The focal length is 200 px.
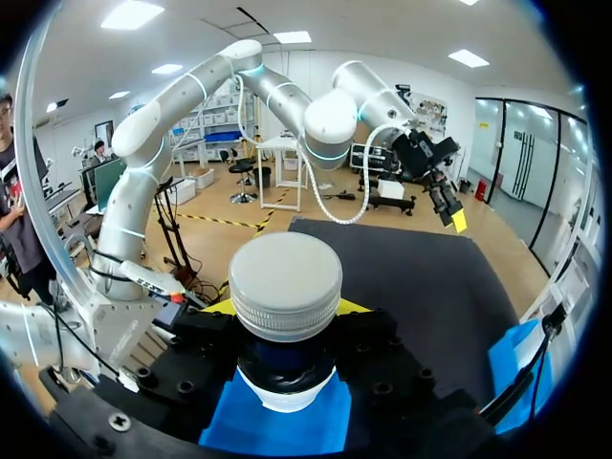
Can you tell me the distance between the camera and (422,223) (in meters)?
2.120

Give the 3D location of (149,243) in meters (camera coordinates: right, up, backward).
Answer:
(-1.458, -0.197, -1.649)

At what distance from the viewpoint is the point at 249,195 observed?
2.539m

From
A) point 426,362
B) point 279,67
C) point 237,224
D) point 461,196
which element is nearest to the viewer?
point 426,362

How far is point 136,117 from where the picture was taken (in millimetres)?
295

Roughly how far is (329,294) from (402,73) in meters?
4.681

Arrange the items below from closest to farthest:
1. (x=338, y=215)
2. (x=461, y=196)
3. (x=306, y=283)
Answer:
1. (x=306, y=283)
2. (x=338, y=215)
3. (x=461, y=196)

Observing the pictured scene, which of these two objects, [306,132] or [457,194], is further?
[457,194]

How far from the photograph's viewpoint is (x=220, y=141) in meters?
3.675

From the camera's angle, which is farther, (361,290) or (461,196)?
(461,196)

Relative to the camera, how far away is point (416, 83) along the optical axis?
2854 mm

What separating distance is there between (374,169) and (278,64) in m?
2.921

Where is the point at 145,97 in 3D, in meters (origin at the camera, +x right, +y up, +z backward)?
(-3.842, 3.276, -3.357)

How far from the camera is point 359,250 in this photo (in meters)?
0.509

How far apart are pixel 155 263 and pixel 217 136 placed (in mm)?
3095

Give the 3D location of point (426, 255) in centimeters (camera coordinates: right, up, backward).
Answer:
(37.3, -9.0, -47.9)

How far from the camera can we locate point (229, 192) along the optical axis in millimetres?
2657

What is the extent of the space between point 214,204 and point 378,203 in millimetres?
1999

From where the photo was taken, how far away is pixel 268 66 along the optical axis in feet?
10.735

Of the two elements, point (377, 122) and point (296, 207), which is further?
point (296, 207)

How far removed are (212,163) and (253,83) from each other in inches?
161.21

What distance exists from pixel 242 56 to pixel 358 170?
11.581 feet

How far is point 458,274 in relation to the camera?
402 millimetres
